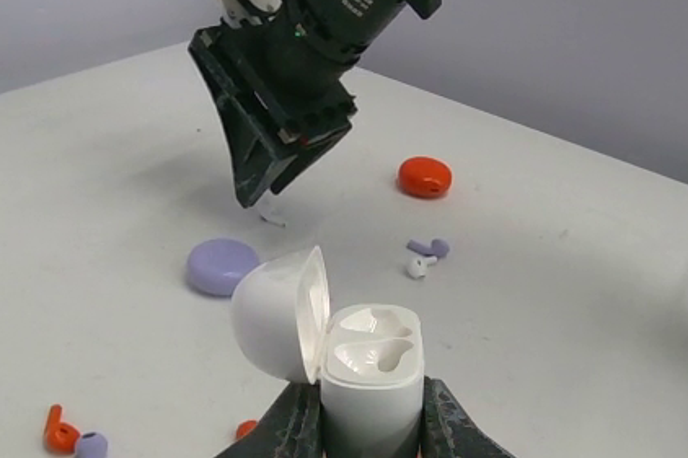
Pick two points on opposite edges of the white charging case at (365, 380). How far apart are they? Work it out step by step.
Actual size ~ 4.7 cm
Opposite edges: (273, 261), (417, 446)
Apparent size = sqrt((417 - 273)**2 + (446 - 261)**2) = 234 px
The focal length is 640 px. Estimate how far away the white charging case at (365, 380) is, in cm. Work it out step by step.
Distance = focal length * actual size / apparent size = 640 * 4.7 / 234 = 12.9 cm
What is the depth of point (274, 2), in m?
0.394
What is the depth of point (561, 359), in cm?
43.4
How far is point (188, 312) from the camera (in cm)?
41.7
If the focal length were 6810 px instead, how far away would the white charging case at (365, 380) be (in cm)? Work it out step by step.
Distance = focal length * actual size / apparent size = 6810 * 4.7 / 234 = 136.8 cm
